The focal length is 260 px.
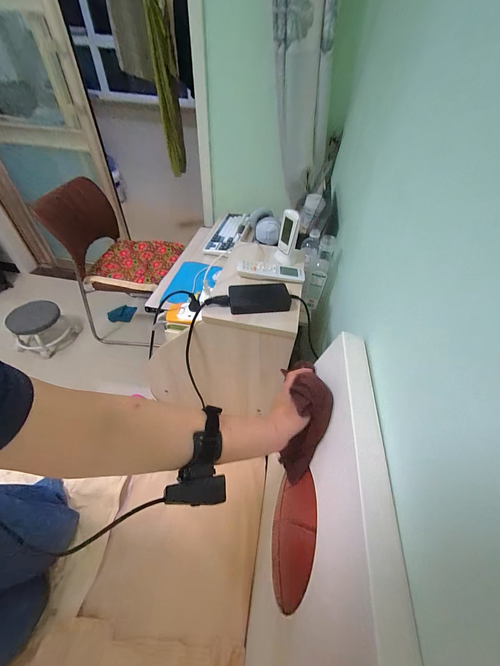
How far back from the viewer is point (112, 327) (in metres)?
1.83

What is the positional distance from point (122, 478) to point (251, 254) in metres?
0.71

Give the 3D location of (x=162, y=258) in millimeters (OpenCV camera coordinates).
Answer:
(-517, -439, 1541)

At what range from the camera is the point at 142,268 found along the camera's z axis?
1.48 meters

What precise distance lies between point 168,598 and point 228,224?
1286 millimetres

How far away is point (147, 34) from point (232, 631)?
9.049 feet

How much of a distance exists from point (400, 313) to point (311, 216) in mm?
669

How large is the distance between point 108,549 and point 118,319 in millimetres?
1510

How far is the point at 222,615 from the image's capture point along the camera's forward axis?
21.84 inches

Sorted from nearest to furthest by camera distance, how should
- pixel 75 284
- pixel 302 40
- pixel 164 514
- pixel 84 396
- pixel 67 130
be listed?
pixel 84 396 → pixel 164 514 → pixel 302 40 → pixel 67 130 → pixel 75 284

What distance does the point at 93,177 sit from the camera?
1732 mm

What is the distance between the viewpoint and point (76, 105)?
1.47 meters

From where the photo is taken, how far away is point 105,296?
6.299 feet

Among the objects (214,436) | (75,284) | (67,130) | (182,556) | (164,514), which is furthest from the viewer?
(75,284)

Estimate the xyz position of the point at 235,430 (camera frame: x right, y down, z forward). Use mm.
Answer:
(-19, 124, 334)

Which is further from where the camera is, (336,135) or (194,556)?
(336,135)

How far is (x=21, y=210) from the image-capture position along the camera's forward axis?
2.04m

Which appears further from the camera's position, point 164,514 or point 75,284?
point 75,284

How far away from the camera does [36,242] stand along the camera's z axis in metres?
2.18

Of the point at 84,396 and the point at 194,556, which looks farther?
the point at 194,556

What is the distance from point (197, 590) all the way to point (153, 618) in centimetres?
9.5

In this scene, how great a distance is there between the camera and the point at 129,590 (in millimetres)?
584

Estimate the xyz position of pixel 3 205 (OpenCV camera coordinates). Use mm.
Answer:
(-1930, -996, 2035)
